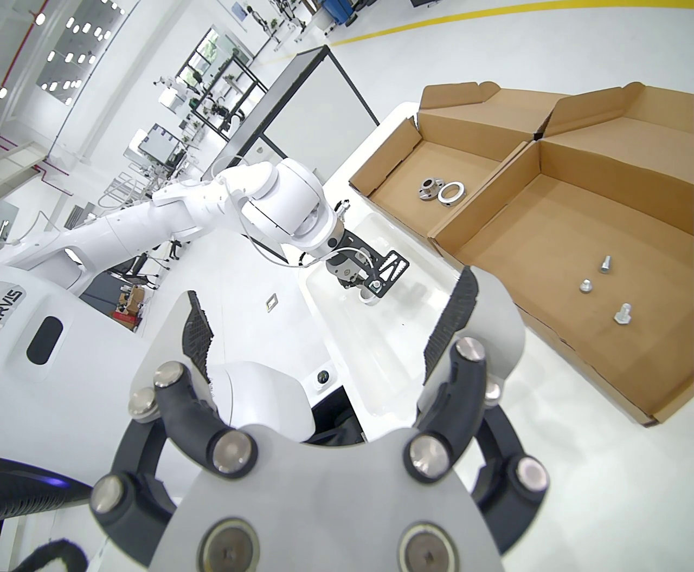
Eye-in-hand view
point (455, 327) z distance from camera (cm)	8.4
camera depth of the flanged collar located at (428, 189) (cm)	52.7
point (343, 345) range from camera (cm)	51.8
point (304, 145) depth from viewpoint (cm)	100.2
estimated 3D distance, point (411, 57) to the flanged collar located at (428, 189) (cm)	266.3
